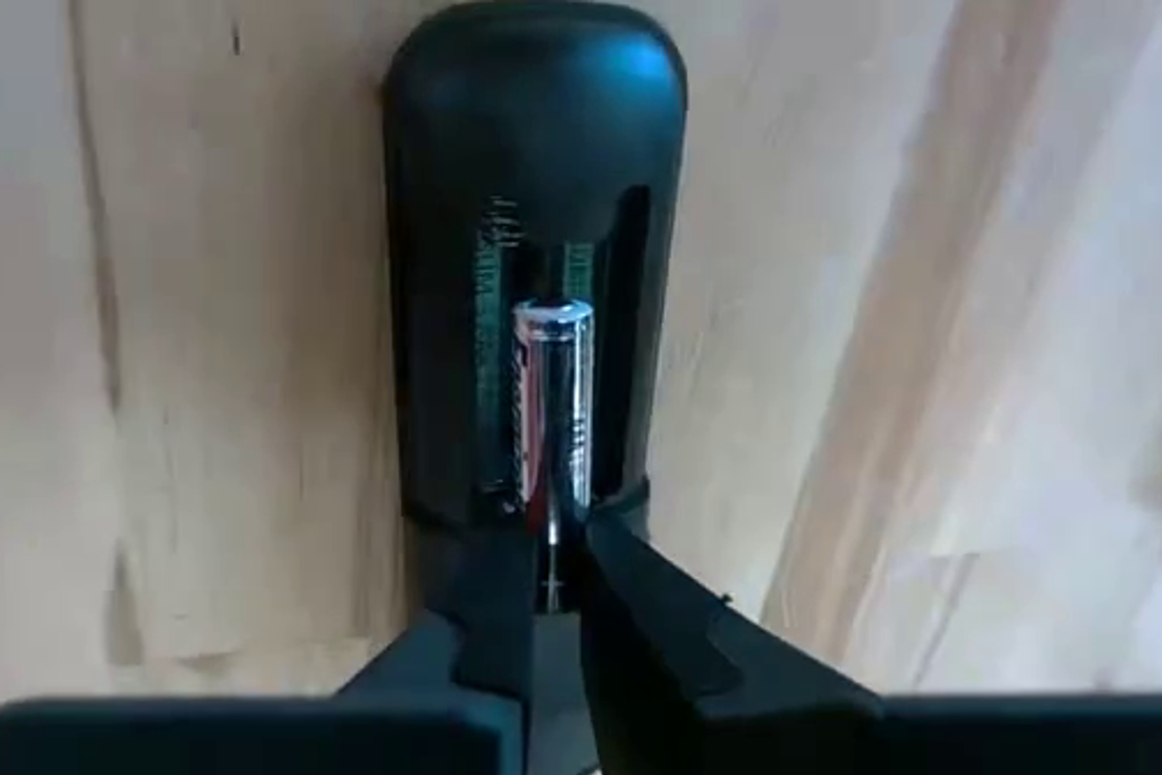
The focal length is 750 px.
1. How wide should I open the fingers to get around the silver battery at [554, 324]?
10 millimetres
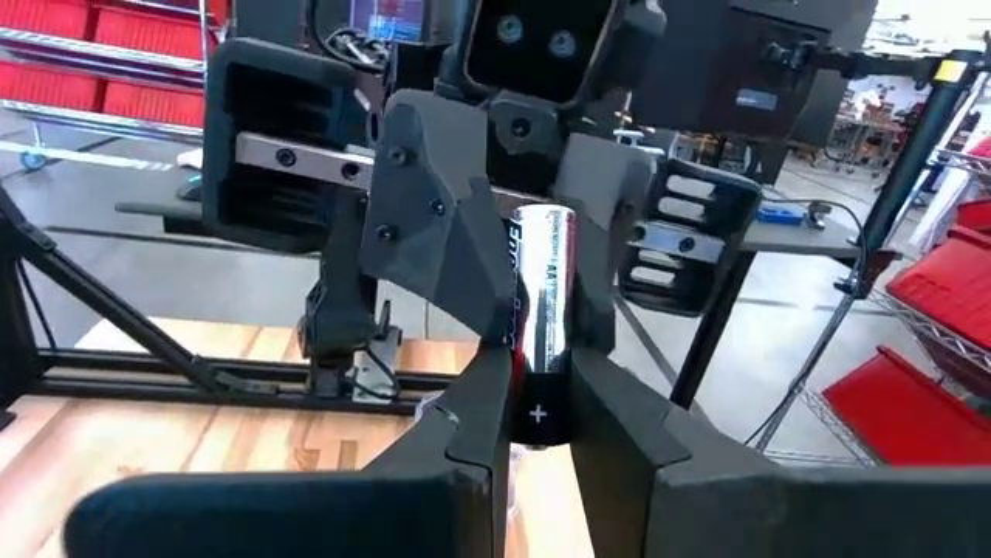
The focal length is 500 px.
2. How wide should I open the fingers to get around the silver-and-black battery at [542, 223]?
12 millimetres
